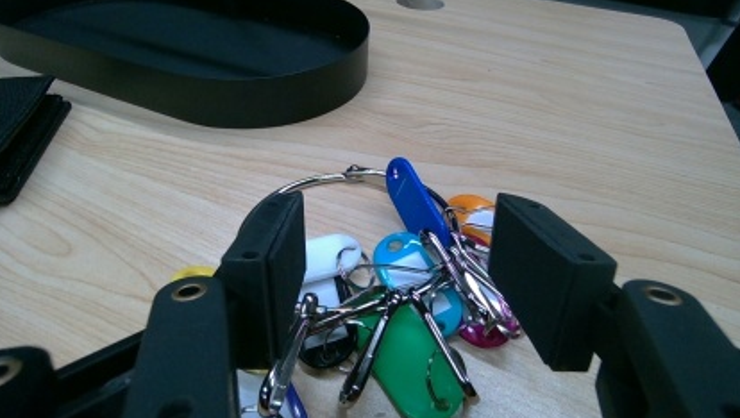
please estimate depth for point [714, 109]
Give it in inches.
Approximately 10.4 in.
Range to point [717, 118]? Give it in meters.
Approximately 0.256 m.
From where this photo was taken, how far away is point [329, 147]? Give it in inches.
Approximately 8.3 in.
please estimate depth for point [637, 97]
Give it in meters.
Approximately 0.272 m.
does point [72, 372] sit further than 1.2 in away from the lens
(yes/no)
Yes.
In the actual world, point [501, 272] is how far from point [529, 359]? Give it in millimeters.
Approximately 53 mm.
